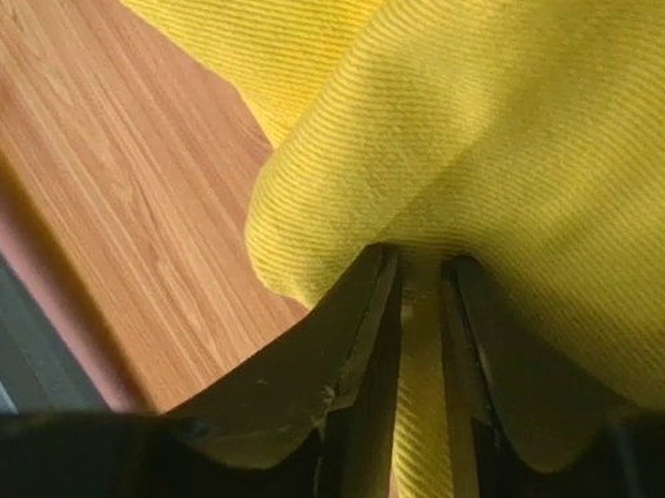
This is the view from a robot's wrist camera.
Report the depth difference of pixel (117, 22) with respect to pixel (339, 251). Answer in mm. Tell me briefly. 91 millimeters more distance.
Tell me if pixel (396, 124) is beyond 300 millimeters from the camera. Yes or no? no
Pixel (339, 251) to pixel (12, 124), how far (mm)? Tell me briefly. Estimated: 211 millimeters.
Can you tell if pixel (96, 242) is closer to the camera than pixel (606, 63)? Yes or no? no
